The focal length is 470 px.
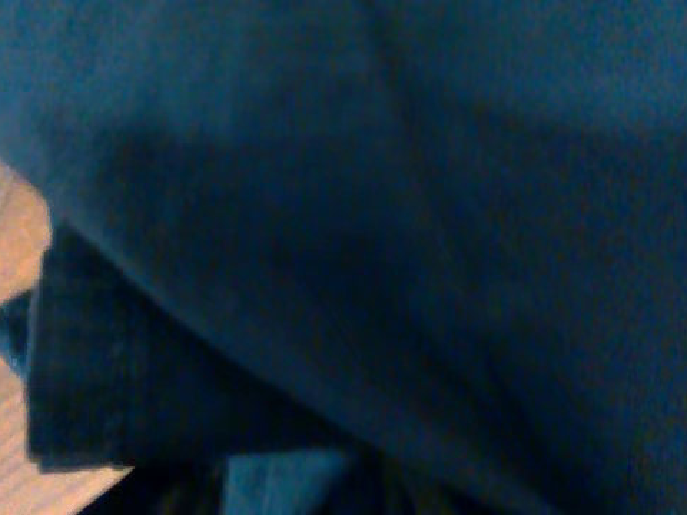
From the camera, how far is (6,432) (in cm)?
10.7

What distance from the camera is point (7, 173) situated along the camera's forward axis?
3.81 inches

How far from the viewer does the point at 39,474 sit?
0.356 ft

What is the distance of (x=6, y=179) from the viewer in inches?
3.81

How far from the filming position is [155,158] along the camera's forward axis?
0.09 metres

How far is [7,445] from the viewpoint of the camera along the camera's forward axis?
0.11 meters

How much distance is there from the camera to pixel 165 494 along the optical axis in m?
0.06
